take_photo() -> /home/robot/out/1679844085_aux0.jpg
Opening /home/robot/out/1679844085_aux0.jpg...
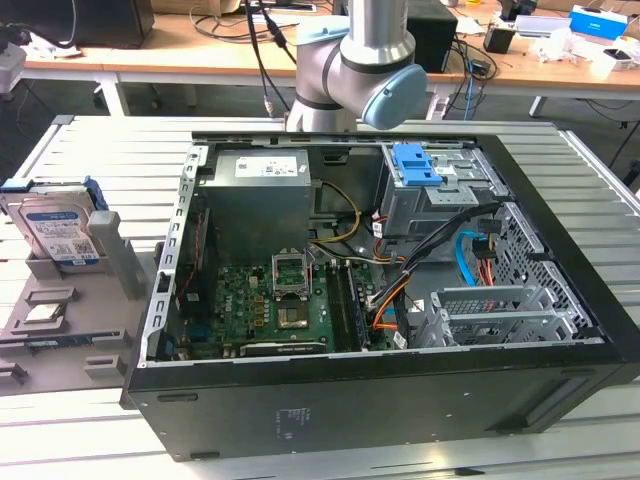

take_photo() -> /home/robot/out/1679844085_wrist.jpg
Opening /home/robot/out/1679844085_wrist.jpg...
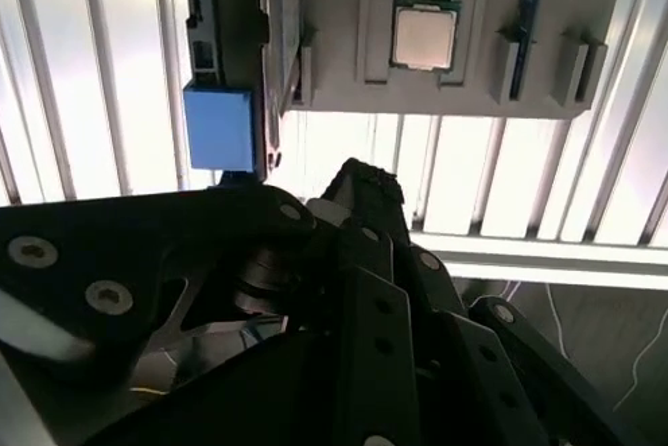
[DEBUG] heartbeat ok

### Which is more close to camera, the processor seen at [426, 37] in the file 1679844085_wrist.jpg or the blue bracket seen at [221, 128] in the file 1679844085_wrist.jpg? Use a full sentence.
Between the blue bracket seen at [221, 128] in the file 1679844085_wrist.jpg and the processor seen at [426, 37] in the file 1679844085_wrist.jpg, the nearer to the camera turns out to be the blue bracket.

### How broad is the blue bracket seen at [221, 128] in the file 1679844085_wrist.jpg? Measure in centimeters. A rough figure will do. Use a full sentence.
The true width of the blue bracket seen at [221, 128] in the file 1679844085_wrist.jpg is 2 cm.

